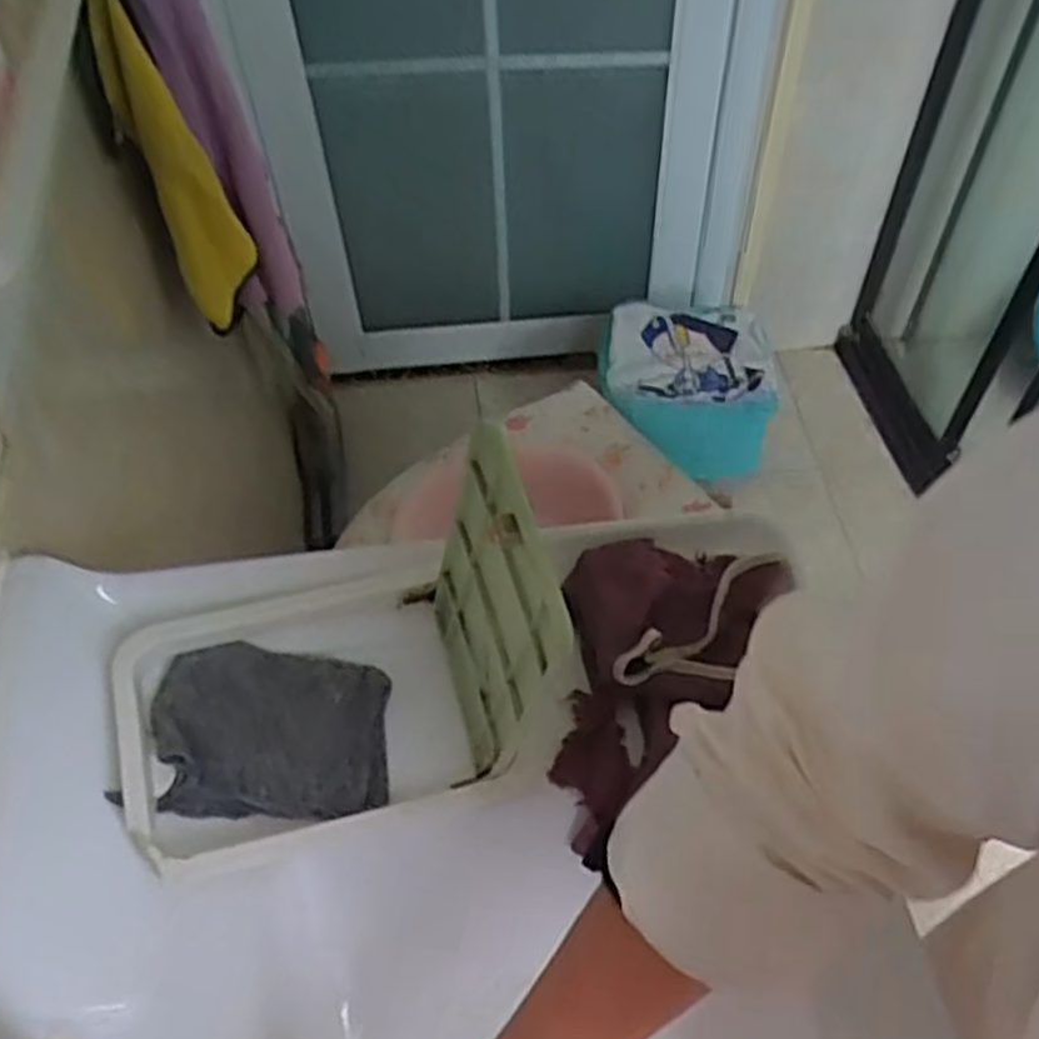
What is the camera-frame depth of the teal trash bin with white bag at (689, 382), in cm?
146.7
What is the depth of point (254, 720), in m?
0.528
